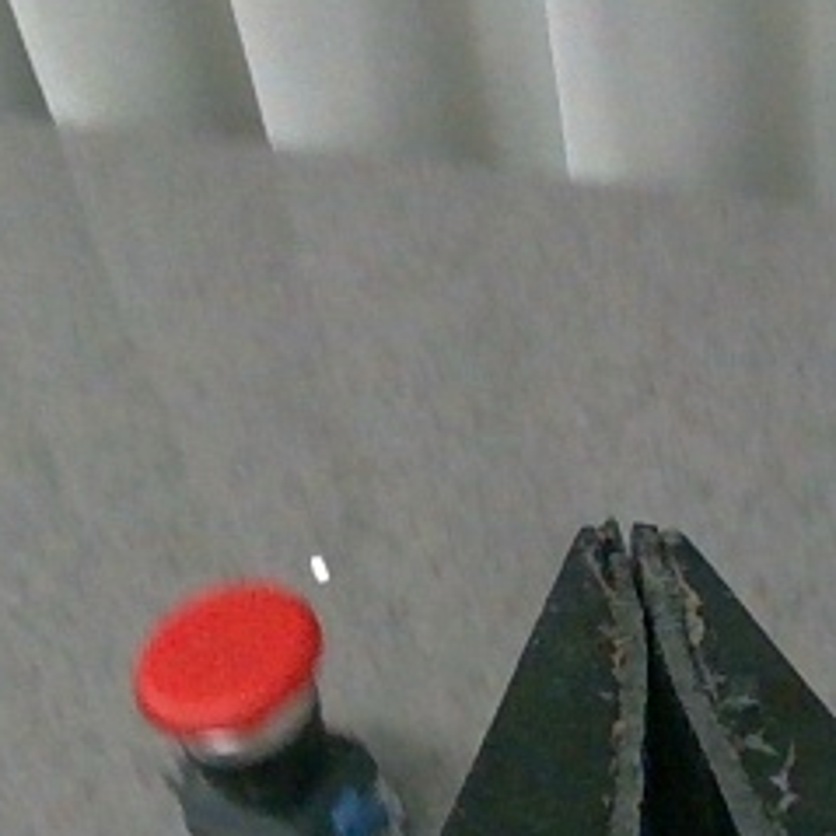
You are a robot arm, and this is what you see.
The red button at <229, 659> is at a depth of 27.4 cm.
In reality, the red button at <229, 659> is 3.7 cm wide.
